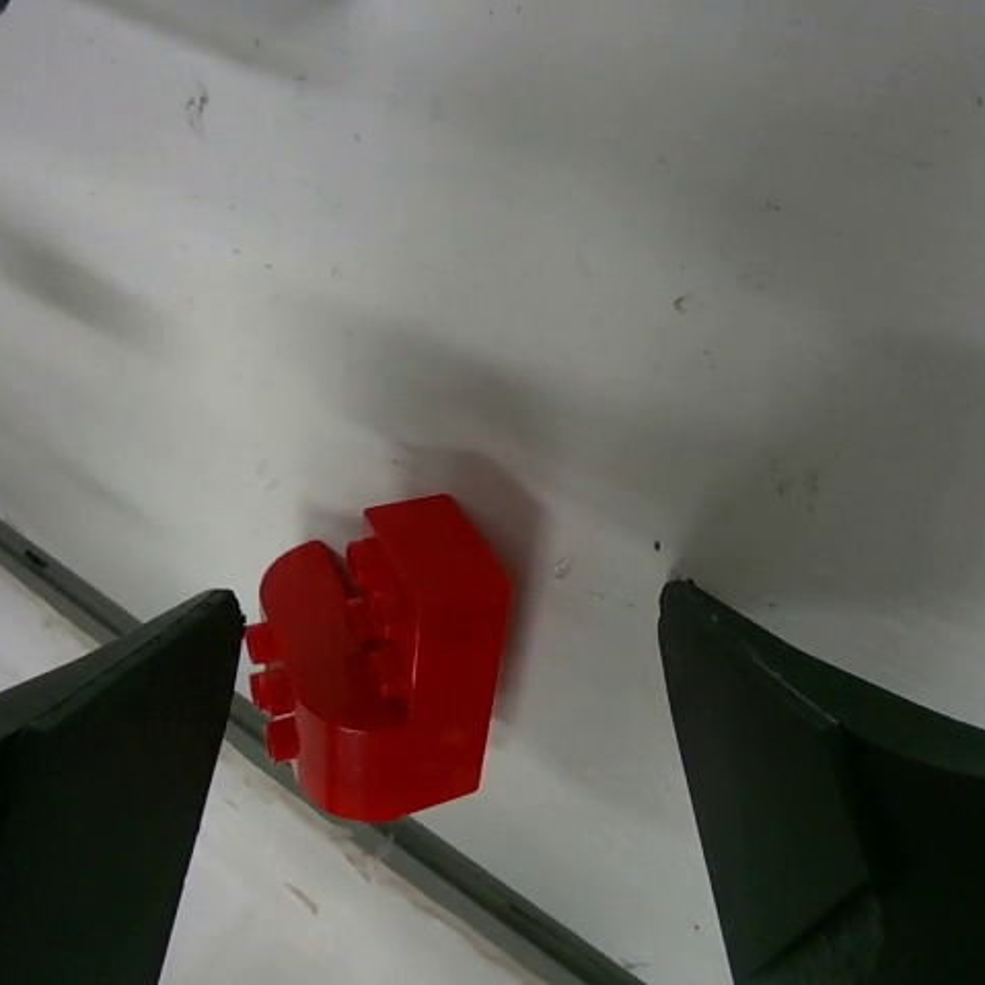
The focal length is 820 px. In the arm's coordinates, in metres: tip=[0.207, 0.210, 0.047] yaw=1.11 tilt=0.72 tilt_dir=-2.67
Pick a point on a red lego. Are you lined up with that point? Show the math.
Red lego: pixel (406, 603)
Spot straight below the gripper: (448, 602)
Offset right in the picture ≈ -0.007 m
Offset up in the picture ≈ 0.000 m
Picture right, in the arm's axes = (cos(yaw), sin(yaw)) = (cos(1.11), sin(1.11)) = (0.445, 0.896)
Picture up, in the arm's axes = (-sin(yaw), cos(yaw)) = (-0.896, 0.445)
Move = offset right × picture right + offset up × picture up = -0.007 × (0.445, 0.896) + 0.000 × (-0.896, 0.445) = (-0.003, -0.006) m
Goal = tip + move = (0.207, 0.210) + (-0.003, -0.006) = (0.204, 0.204) m
Distance to move = √((-0.003)² + (-0.006)²) = 0.007 m
Lined up (within 0.02 m)? 0.007 < 0.02, so yes
